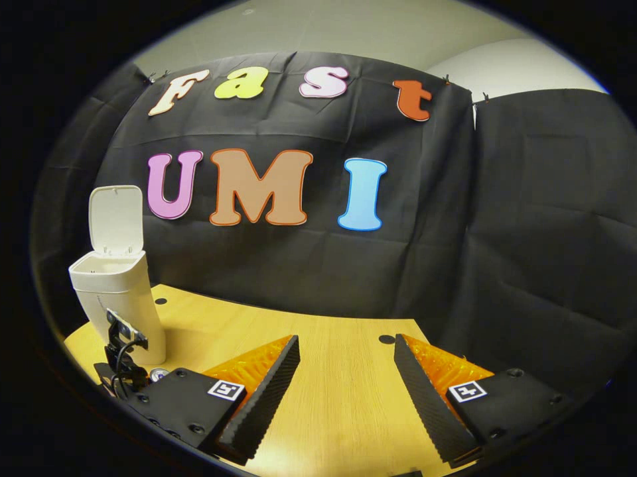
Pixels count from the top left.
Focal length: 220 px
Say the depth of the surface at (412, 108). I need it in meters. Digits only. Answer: 0.692
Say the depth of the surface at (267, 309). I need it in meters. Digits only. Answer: 0.818
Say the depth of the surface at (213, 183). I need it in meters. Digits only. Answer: 0.736
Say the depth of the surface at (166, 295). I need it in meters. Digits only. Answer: 0.734
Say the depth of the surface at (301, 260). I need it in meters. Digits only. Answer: 0.794
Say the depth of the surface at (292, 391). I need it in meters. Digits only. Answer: 0.352
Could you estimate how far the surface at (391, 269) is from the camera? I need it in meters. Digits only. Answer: 0.800
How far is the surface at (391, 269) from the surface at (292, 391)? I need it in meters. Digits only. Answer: 0.613
